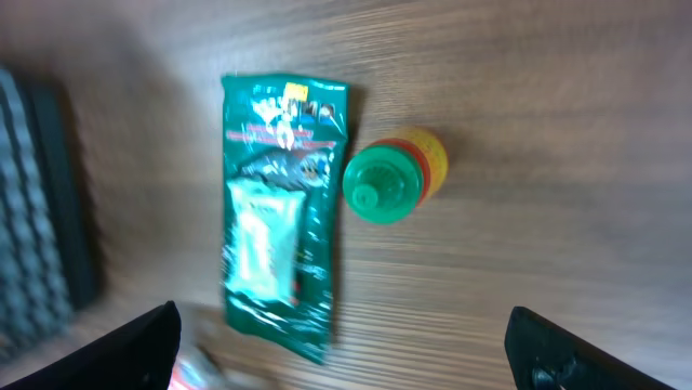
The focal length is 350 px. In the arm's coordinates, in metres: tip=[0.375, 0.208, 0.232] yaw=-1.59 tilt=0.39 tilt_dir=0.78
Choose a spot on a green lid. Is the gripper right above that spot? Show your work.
Green lid: pixel (383, 174)
Where the gripper would land: (419, 192)
Offset right in the picture ≈ -0.005 m
Offset up in the picture ≈ 0.032 m
Picture right, in the arm's axes = (cos(yaw), sin(yaw)) = (cos(-1.59), sin(-1.59)) = (-0.019, -1.000)
Picture up, in the arm's axes = (-sin(yaw), cos(yaw)) = (1.000, -0.019)
Move = offset right × picture right + offset up × picture up = -0.005 × (-0.019, -1.000) + 0.032 × (1.000, -0.019) = (0.032, 0.004) m
New position = tip + move = (0.375, 0.208) + (0.032, 0.004) = (0.407, 0.212) m
Distance to move = √(0.032² + 0.004²) = 0.032 m
Lined up (within 0.02 m)? 0.032 ≥ 0.02, so no
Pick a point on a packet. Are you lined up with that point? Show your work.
Packet: pixel (284, 108)
Where the gripper would land: (419, 192)
Offset right in the picture ≈ -0.124 m
Offset up in the picture ≈ 0.077 m
Picture right, in the arm's axes = (cos(yaw), sin(yaw)) = (cos(-1.59), sin(-1.59)) = (-0.019, -1.000)
Picture up, in the arm's axes = (-sin(yaw), cos(yaw)) = (1.000, -0.019)
Move = offset right × picture right + offset up × picture up = -0.124 × (-0.019, -1.000) + 0.077 × (1.000, -0.019) = (0.079, 0.123) m
New position = tip + move = (0.375, 0.208) + (0.079, 0.123) = (0.454, 0.331) m
Distance to move = √(0.079² + 0.123²) = 0.146 m
Lined up (within 0.02 m)? 0.146 ≥ 0.02, so no
